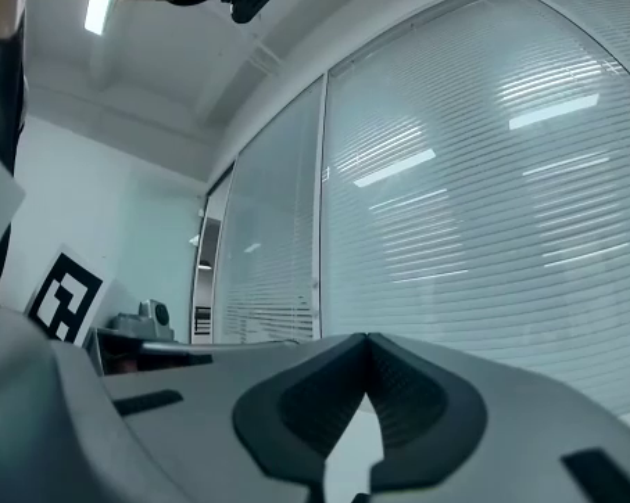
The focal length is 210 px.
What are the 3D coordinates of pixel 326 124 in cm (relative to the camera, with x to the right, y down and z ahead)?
(3.1, -56.6, 84.8)

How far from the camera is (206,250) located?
207.8 cm

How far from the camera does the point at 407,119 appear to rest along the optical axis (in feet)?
1.77

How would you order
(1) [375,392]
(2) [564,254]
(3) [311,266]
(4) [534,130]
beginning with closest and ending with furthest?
(1) [375,392] → (2) [564,254] → (4) [534,130] → (3) [311,266]

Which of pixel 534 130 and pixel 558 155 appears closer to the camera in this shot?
pixel 558 155

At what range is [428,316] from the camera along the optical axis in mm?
421

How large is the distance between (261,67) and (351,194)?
1.99 m

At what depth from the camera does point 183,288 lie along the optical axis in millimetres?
1898

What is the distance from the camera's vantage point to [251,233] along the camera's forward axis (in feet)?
3.69

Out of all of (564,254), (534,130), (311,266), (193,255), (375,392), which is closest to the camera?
(375,392)

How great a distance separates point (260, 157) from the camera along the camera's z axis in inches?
50.95

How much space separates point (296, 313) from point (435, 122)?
765 millimetres

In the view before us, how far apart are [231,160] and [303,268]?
1.47m

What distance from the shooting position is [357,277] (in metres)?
0.59

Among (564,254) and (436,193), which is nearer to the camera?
(564,254)

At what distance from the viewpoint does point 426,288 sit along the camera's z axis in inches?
17.12

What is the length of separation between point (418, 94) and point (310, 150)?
0.51 m

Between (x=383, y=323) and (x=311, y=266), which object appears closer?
(x=383, y=323)

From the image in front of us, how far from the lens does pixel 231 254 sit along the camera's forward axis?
1280 millimetres

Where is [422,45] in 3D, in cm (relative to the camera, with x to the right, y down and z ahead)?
(37.5, -82.9, 53.3)

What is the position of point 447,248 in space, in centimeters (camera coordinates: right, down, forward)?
(29.3, -0.2, 40.9)

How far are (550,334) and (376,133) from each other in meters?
0.73

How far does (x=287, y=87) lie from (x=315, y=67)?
29.2 cm
